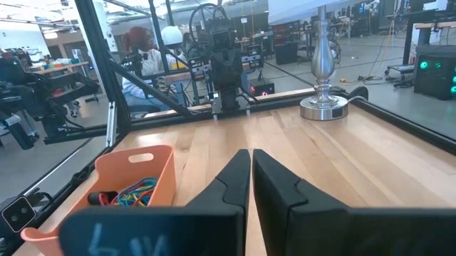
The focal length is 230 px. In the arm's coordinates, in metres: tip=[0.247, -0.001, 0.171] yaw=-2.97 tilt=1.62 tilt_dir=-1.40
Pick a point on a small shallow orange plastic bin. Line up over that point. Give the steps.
Small shallow orange plastic bin: at (124, 166)
Spot straight below the gripper: below the picture
Gap right in the picture ≈ -0.212 m
Gap up in the picture ≈ 0.268 m
Picture right, in the arm's axes = (cos(yaw), sin(yaw)) = (cos(-2.97), sin(-2.97)) = (-0.985, -0.171)
Picture up, in the arm's axes = (-sin(yaw), cos(yaw)) = (0.171, -0.985)
Move = gap right · picture right + gap up · picture up = -0.212 · (-0.985, -0.171) + 0.268 · (0.171, -0.985) = (0.255, -0.228) m
Target = tip + move = (0.247, -0.001) + (0.255, -0.228) = (0.502, -0.229) m
Length of the move = √(0.255² + (-0.228)²) = 0.342 m
Lined up before the move (within 0.02 m)? 0.342 ≥ 0.02, so no
